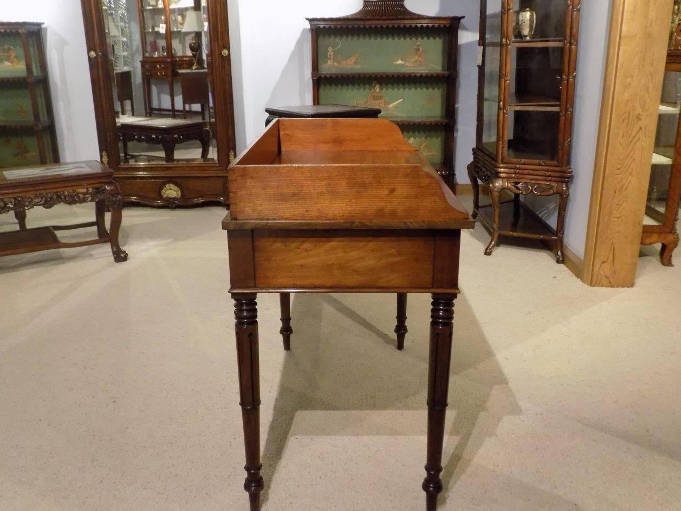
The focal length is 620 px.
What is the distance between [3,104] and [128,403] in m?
3.61

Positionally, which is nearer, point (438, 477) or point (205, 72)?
point (438, 477)

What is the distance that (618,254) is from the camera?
3.12 meters

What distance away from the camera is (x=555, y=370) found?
2.34 meters

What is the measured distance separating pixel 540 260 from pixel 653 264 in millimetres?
619

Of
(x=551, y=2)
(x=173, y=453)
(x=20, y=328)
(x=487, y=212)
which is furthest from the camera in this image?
(x=487, y=212)

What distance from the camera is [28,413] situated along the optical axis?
6.86 ft

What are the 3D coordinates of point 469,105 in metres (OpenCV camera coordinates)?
(1.04, -1.21, 5.01)

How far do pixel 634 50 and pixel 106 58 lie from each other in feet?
11.3

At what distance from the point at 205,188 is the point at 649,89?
10.2ft

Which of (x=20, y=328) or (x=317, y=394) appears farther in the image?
(x=20, y=328)

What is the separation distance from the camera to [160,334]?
8.80ft

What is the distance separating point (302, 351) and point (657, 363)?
138 cm

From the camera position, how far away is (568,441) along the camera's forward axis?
1905mm

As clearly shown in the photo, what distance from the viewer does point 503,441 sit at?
1913 mm

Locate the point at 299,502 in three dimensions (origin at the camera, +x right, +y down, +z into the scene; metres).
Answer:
(-0.11, 0.66, 1.66)

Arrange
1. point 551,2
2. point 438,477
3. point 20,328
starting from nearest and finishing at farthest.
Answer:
point 438,477, point 20,328, point 551,2

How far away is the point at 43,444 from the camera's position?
1.92 metres

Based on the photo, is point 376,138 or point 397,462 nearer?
point 397,462

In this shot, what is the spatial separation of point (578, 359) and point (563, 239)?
1.34 metres

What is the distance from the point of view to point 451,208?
4.51 ft

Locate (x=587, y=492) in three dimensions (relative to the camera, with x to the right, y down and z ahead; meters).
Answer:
(0.67, 0.64, 1.68)

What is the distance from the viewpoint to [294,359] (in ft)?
8.03
